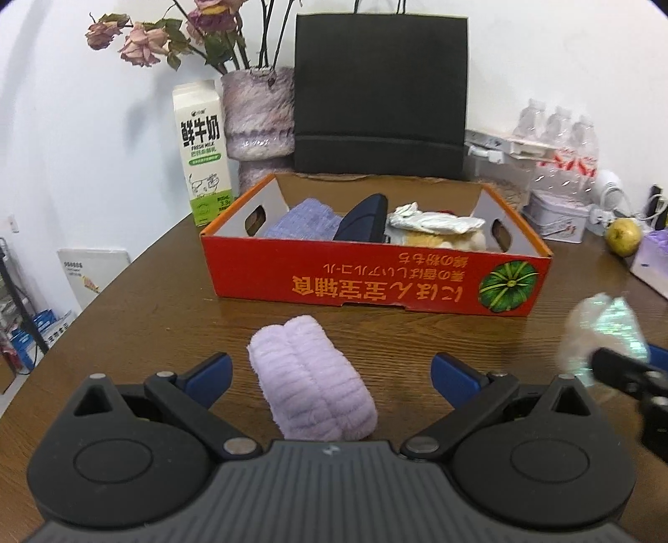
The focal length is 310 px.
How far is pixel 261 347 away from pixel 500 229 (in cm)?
31.0

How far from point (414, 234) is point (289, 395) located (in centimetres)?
19.7

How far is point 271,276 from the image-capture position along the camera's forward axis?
278 millimetres

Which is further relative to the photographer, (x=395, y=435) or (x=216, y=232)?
(x=216, y=232)

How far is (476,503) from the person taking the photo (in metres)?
0.040

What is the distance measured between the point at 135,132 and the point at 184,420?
73.8 cm

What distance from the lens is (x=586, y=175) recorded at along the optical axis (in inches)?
16.21

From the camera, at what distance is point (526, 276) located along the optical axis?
9.40 inches

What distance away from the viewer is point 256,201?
38.1 cm

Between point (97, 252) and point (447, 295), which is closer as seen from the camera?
point (447, 295)

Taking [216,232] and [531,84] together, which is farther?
[531,84]

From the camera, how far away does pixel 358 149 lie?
0.423 metres

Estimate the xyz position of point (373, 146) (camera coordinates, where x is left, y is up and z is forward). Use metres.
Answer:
(-0.058, 0.189, 0.417)

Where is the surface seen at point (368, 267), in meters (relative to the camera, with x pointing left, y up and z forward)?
(-0.030, 0.009, 0.258)

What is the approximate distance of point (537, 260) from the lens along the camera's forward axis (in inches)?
8.98

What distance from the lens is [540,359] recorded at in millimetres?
220

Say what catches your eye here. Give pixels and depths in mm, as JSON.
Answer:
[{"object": "milk carton", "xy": [203, 153], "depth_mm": 412}, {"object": "flower vase", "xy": [257, 113], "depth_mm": 400}, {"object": "black paper bag", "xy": [380, 92], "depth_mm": 376}, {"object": "lilac rolled towel", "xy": [311, 386], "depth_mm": 162}, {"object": "red cardboard box", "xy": [376, 288], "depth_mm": 269}]

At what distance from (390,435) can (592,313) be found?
0.467ft
